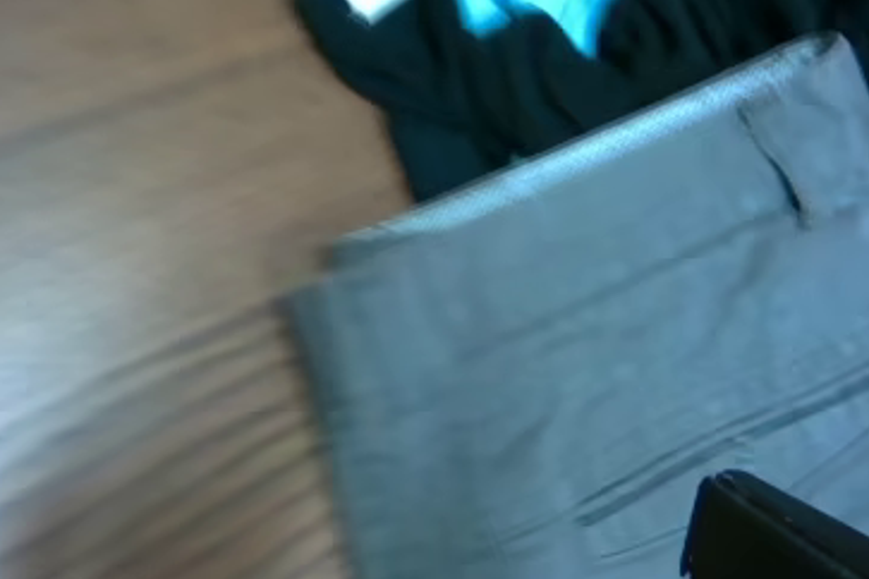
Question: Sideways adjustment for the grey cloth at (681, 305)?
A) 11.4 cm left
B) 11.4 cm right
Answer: B

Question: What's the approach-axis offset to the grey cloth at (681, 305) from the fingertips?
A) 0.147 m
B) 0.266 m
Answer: A

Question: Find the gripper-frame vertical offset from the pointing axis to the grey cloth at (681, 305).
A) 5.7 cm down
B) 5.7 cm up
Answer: A

